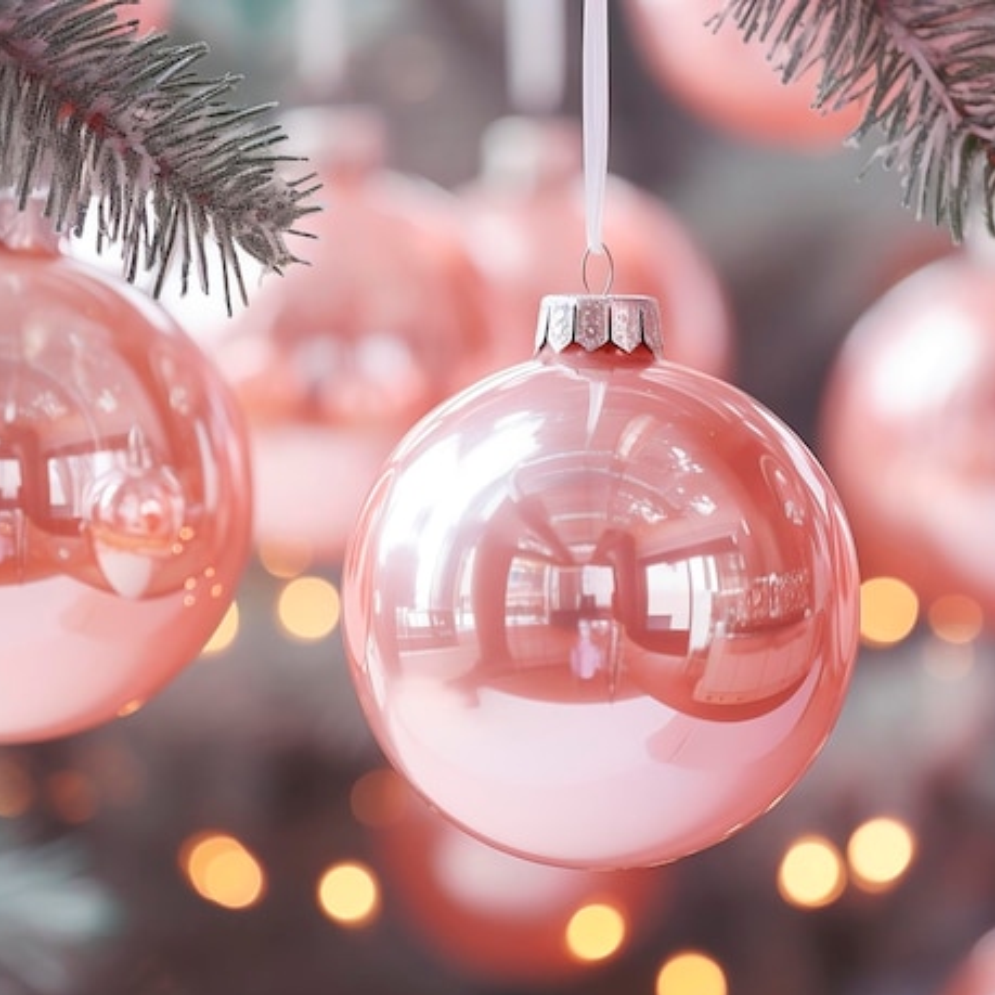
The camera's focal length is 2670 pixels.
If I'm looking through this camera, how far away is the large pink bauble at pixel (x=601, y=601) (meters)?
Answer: 0.404 m.
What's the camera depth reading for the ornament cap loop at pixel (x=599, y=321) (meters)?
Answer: 0.433 m.
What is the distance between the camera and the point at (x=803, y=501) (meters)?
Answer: 0.418 m.
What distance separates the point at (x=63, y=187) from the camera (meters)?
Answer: 0.421 m.
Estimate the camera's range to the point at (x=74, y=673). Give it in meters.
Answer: 0.443 m.
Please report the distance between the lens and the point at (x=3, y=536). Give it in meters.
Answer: 0.431 m.
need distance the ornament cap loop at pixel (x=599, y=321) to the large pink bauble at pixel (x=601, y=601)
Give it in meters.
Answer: 0.053 m.
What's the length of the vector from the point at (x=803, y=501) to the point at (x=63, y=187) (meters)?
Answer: 0.126 m.
